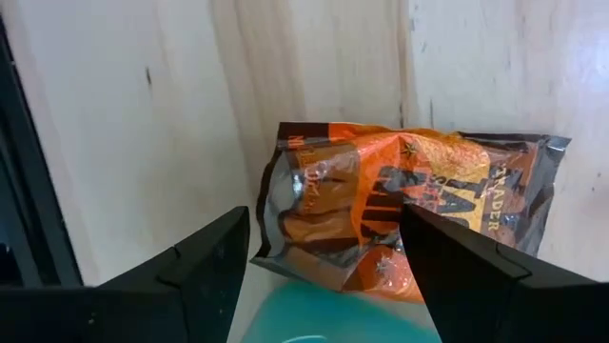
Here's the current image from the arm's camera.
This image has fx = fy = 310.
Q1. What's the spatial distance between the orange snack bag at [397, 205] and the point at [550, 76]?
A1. 102 mm.

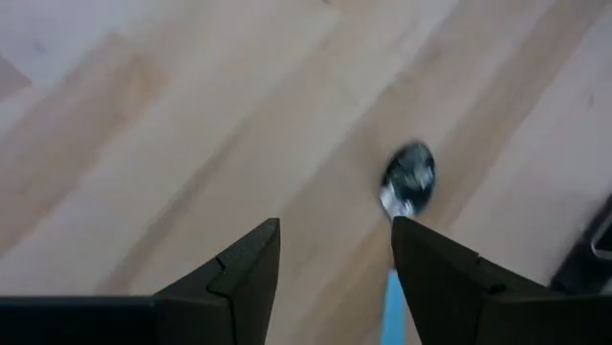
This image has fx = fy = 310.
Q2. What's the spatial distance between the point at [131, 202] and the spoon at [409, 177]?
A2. 144 mm.

